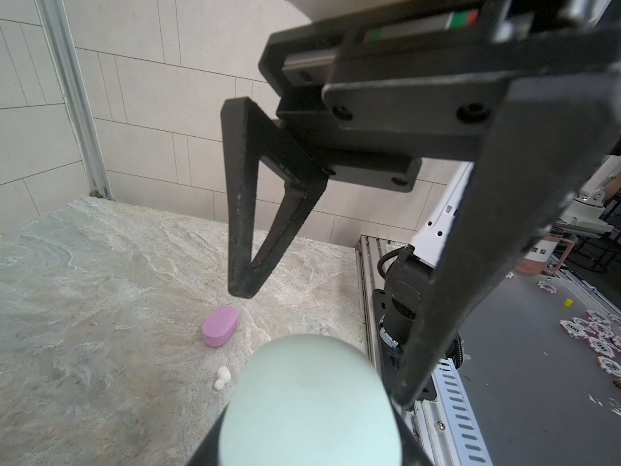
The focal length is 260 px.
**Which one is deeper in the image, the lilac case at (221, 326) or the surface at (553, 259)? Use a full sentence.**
Of the surface at (553, 259) and the lilac case at (221, 326), the more remote from the camera is the surface at (553, 259).

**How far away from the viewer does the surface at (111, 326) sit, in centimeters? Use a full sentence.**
From the lens, the surface at (111, 326) is about 36.4 centimeters away.

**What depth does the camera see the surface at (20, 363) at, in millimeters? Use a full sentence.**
The z-distance from the camera to the surface at (20, 363) is 305 millimeters.

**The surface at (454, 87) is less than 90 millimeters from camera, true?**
Yes

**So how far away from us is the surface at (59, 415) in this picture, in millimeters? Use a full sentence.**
The surface at (59, 415) has a depth from the camera of 266 millimeters.

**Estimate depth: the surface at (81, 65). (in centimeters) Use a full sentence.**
The distance between the lens and the surface at (81, 65) is 58.8 centimeters.

